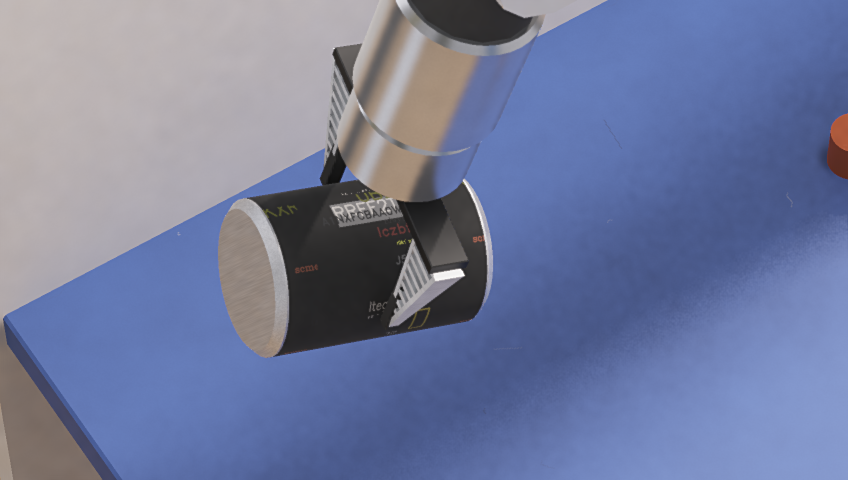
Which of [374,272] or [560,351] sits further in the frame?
[560,351]

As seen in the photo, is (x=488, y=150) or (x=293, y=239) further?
(x=488, y=150)

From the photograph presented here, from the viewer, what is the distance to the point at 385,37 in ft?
5.490

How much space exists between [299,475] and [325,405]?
4.6 centimetres

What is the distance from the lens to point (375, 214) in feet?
5.901

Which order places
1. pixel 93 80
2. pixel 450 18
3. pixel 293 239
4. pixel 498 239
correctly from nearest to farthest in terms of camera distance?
pixel 450 18, pixel 293 239, pixel 93 80, pixel 498 239

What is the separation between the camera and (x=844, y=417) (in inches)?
83.91

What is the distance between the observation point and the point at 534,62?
2.269 metres

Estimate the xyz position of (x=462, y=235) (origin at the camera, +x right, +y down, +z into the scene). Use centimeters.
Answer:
(1.8, -0.2, 180.9)

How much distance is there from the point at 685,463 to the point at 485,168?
0.222 meters

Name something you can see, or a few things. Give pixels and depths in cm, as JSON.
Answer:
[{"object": "can", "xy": [337, 266], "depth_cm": 178.3}]

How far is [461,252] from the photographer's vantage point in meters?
1.736

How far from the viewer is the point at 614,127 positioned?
7.356ft

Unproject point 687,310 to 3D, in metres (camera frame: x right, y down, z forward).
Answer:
(0.145, 0.039, 2.171)

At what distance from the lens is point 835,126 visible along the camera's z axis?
221.0 centimetres

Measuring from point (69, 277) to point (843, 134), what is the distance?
0.439 m

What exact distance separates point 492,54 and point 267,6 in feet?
1.515

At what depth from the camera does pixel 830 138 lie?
86.96 inches
